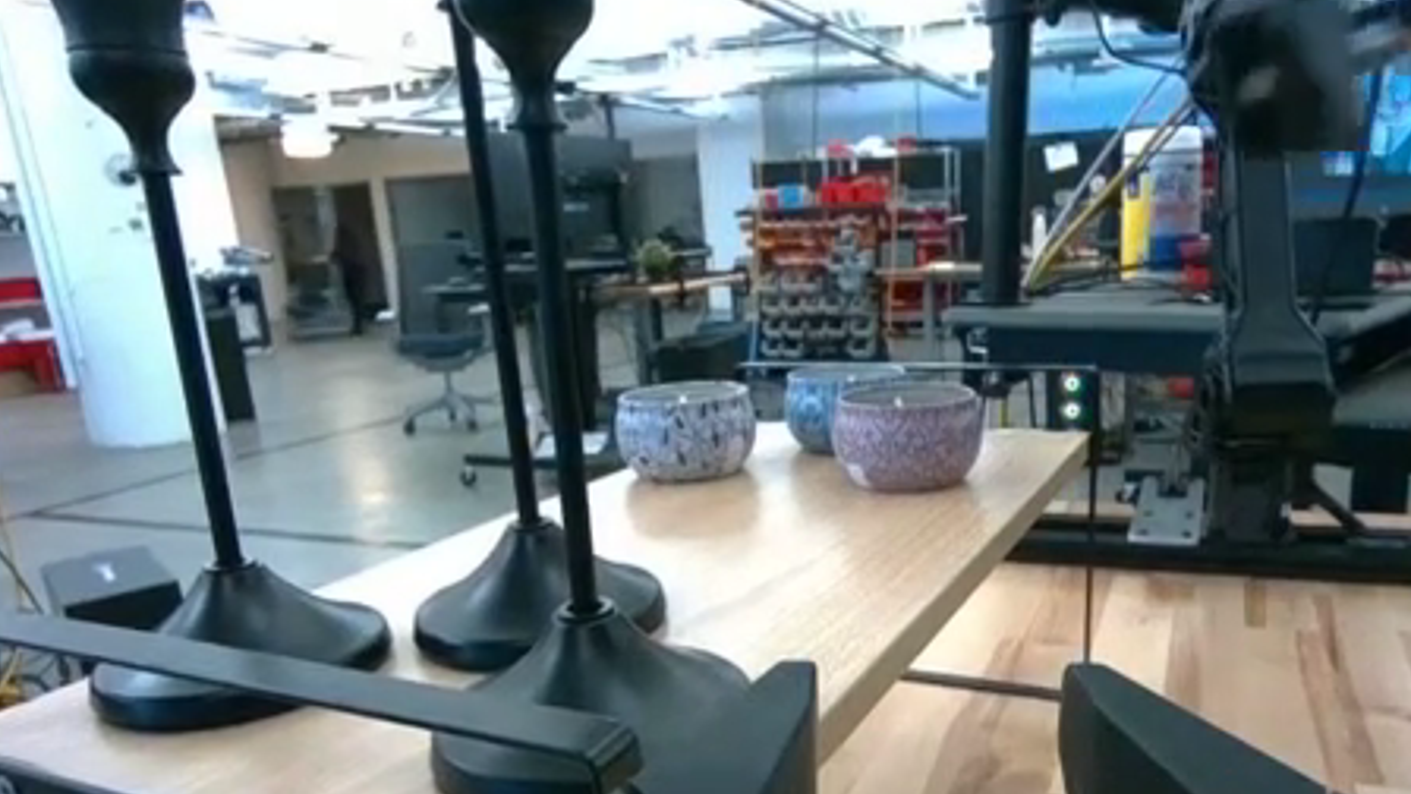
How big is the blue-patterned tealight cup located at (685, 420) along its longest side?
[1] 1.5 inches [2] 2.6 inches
2
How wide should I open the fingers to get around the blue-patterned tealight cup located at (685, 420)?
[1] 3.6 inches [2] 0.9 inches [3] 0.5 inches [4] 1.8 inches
4
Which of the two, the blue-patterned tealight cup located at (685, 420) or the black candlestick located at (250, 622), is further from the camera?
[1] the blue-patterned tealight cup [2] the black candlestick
1
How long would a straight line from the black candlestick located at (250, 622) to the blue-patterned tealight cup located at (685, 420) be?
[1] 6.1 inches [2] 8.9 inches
2
